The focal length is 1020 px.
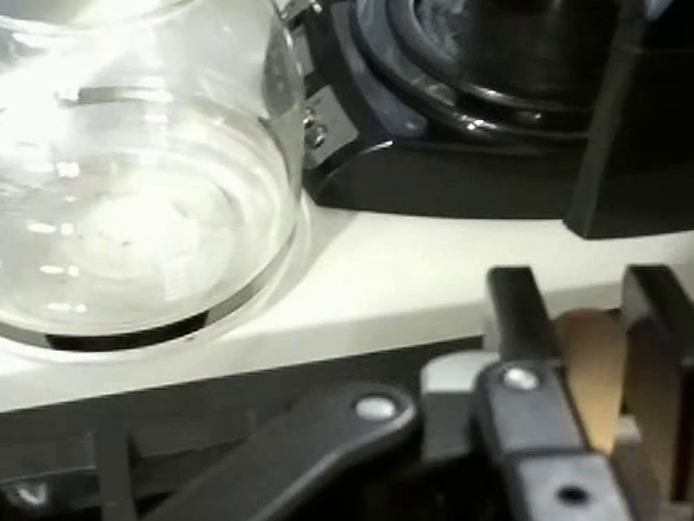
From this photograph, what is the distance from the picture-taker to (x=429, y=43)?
45.6 cm

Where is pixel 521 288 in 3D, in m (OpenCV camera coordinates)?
(0.027, 0.004, 0.156)

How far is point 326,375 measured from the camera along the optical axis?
0.349m

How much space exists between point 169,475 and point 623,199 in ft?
0.731

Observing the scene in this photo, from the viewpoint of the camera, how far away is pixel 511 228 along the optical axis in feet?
1.481

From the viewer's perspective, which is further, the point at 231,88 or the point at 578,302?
the point at 578,302

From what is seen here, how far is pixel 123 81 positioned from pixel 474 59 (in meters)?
0.185

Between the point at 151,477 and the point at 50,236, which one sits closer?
the point at 151,477

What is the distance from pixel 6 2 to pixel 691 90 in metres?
0.254

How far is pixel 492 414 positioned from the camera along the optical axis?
120 mm

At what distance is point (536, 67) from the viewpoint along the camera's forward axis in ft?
1.501

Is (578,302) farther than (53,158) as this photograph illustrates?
Yes

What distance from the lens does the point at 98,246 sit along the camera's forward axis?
415mm

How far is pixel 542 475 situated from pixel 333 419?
0.091ft

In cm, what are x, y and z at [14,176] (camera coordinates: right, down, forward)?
(-11.4, -2.9, 35.8)

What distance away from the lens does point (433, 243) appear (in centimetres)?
44.1

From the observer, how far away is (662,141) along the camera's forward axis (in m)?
0.415
